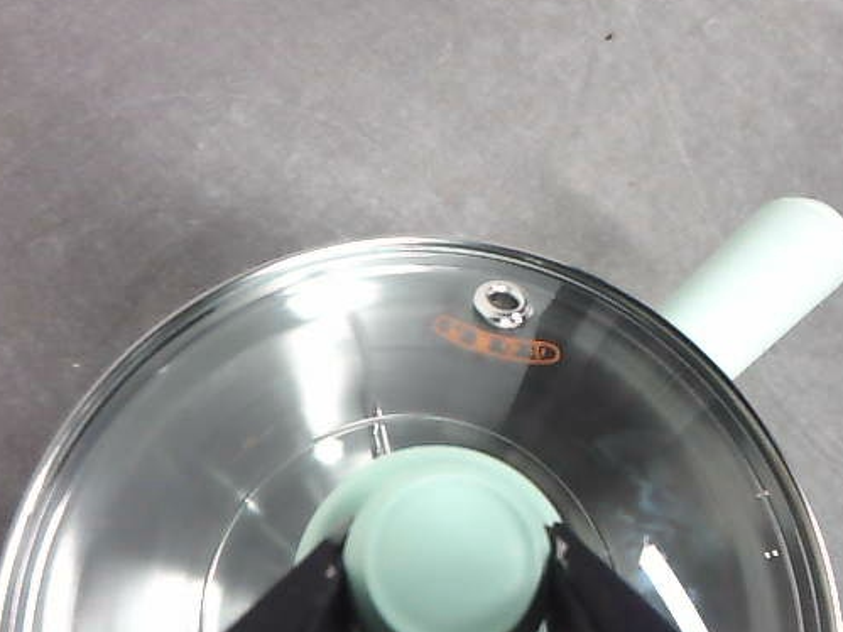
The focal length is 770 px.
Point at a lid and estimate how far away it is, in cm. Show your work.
Pixel: (223, 441)
Edges: (22, 504), (804, 504)
Size in the image = 804 - 22 = 782 px
Real size: about 15.7 cm
Distance from the camera = focal length * real size / size in the image = 770 * 15.7 / 782 = 15.5 cm
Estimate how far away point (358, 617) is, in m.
0.109
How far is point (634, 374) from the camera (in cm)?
17.8
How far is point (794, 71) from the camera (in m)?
0.403
